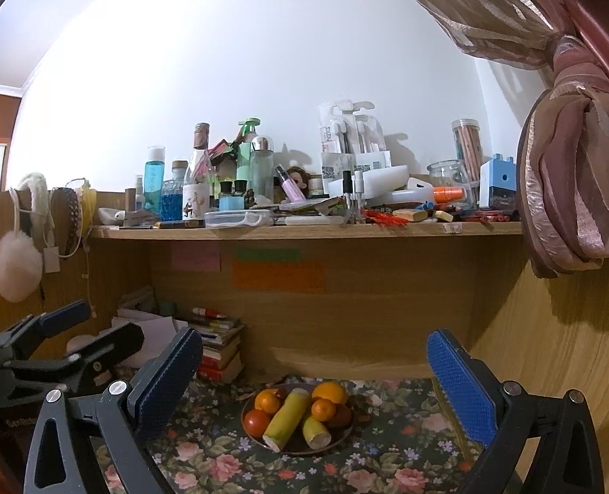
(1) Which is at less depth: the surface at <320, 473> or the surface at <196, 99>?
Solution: That would be the surface at <320, 473>.
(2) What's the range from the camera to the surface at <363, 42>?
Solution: Maybe 18.4 inches.
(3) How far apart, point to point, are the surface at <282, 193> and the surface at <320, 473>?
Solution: Somewhere around 17.6 inches.
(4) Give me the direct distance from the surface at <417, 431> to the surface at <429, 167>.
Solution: Approximately 17.0 inches.
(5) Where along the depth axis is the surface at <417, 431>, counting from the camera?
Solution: It's 13.3 inches away.
